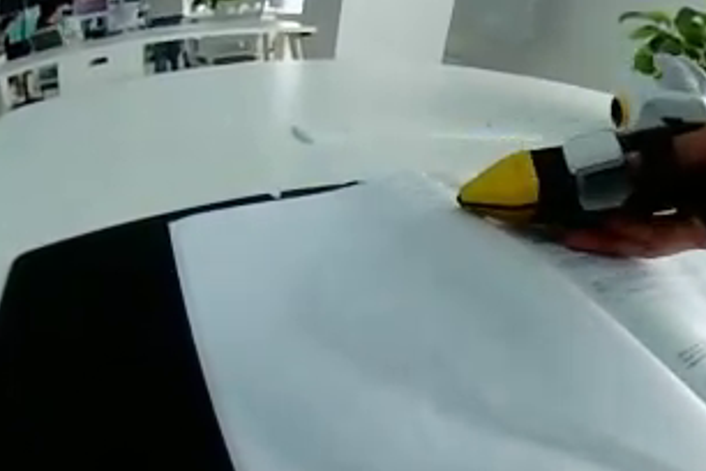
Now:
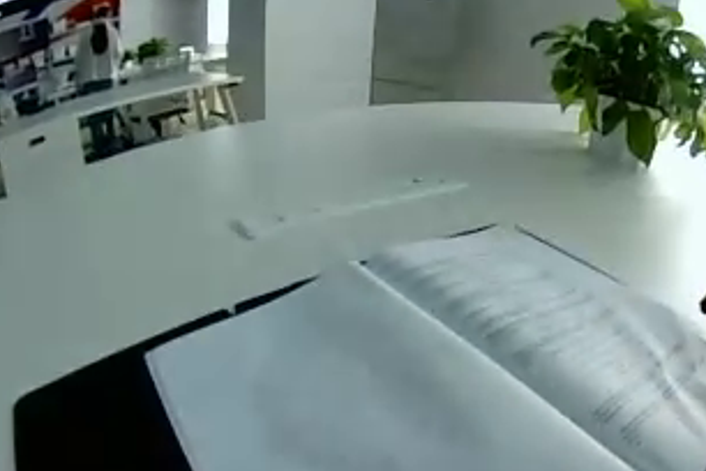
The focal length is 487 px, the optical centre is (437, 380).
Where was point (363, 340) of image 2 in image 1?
[422, 240]
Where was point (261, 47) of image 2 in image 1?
[338, 2]
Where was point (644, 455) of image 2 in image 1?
out of view
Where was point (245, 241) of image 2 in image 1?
[302, 143]
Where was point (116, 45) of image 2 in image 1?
out of view
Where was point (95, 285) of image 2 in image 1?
[133, 167]
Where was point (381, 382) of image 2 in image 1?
[439, 282]
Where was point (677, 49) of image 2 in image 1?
out of view
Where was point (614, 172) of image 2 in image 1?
hidden
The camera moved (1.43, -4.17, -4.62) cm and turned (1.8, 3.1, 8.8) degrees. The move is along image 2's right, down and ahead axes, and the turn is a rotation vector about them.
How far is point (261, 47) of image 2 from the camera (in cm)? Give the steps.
Same point in image 1: (338, 2)
Lens distortion: too large to triangulate
Estimated depth ≈ 212.1 cm
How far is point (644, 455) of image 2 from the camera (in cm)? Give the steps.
Same point in image 1: out of view, so can't triangulate
Estimated depth ≈ 25.5 cm
